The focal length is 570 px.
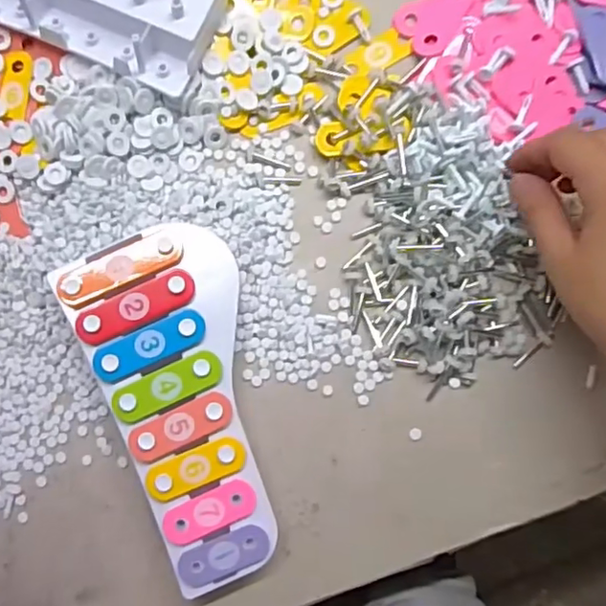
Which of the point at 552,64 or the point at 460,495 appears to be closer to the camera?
the point at 460,495

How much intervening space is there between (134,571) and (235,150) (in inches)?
12.09

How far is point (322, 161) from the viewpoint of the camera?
16.82 inches

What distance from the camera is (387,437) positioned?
1.314 feet

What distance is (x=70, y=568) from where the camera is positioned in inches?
14.09

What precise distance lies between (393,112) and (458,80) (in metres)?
0.047

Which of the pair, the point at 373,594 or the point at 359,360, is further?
the point at 373,594

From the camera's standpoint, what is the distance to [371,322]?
40.9 cm

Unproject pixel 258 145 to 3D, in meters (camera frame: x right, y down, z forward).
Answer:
(-0.035, -0.111, 0.422)

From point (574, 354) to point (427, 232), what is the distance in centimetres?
13.0

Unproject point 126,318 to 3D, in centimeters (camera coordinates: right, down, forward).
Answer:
(-11.5, 1.0, 35.5)

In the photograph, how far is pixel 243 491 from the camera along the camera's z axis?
348 mm

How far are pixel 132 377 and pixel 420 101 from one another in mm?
274

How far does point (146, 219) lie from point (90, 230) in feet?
0.132

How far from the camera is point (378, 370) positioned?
0.406 m

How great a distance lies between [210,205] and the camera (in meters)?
0.406

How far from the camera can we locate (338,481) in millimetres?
392

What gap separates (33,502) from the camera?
361mm

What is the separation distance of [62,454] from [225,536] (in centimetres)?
13.0

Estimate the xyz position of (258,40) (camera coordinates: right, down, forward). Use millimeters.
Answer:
(-35, -183, 422)
